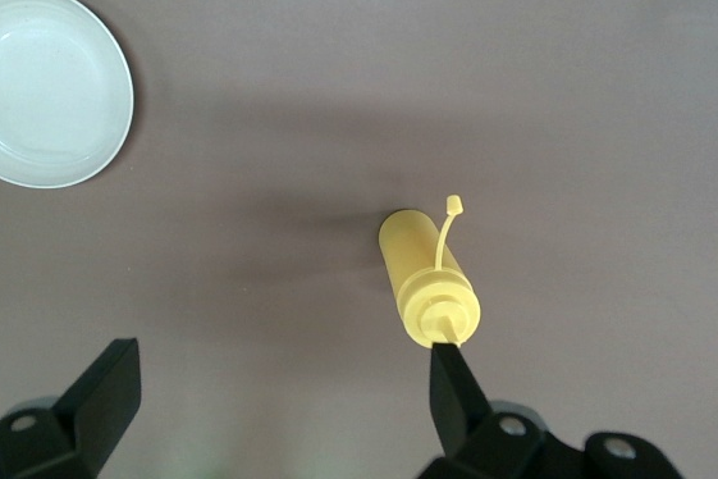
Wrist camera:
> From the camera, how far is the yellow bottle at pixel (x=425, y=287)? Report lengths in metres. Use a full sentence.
The yellow bottle at pixel (x=425, y=287) has a depth from the camera of 0.380 metres.
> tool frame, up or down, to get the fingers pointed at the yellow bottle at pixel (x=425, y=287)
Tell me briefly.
You'd move down.
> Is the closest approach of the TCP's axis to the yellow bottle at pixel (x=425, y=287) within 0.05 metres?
no
